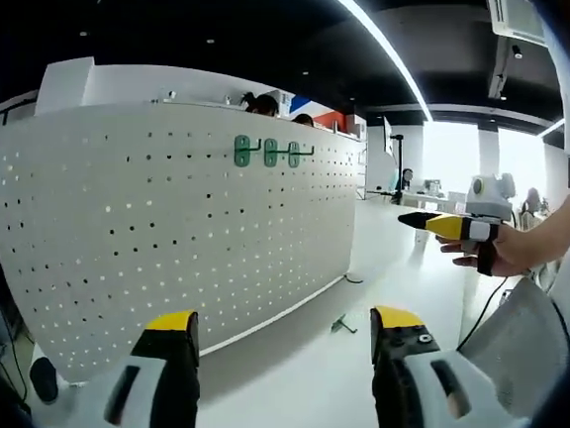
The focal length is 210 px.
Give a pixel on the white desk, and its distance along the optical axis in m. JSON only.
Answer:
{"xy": [288, 389], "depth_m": 0.220}

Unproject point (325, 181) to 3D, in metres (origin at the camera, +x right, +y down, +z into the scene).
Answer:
(0.082, -0.066, 0.420)

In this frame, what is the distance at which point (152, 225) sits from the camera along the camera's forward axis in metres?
0.209

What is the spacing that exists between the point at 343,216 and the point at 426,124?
5.636 m

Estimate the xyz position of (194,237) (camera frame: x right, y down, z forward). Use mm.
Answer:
(-116, 30, 249)

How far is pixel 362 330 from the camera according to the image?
0.341 metres

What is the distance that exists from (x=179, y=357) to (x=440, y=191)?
4240 mm

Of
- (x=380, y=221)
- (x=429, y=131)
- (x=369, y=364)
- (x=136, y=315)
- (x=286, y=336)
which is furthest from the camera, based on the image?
(x=429, y=131)

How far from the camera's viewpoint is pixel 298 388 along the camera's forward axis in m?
0.221

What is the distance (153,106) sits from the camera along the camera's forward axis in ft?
0.590

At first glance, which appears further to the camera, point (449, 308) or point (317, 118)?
point (317, 118)

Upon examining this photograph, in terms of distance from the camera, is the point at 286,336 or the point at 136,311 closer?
the point at 136,311

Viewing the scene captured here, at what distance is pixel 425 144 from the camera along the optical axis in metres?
4.307

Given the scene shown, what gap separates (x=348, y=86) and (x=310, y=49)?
4.605 ft

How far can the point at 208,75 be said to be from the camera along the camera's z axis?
237.3 centimetres

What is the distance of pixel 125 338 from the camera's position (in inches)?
7.15

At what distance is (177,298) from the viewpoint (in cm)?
23.9

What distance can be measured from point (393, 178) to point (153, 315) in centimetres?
245.2
